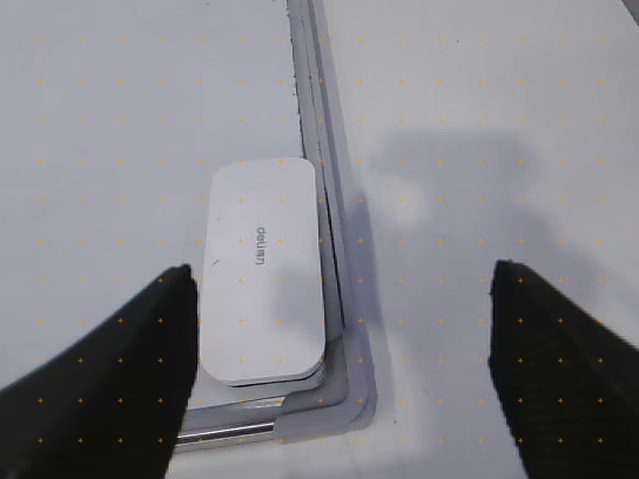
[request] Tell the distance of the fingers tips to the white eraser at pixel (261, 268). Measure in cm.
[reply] Approx. 18.3 cm.
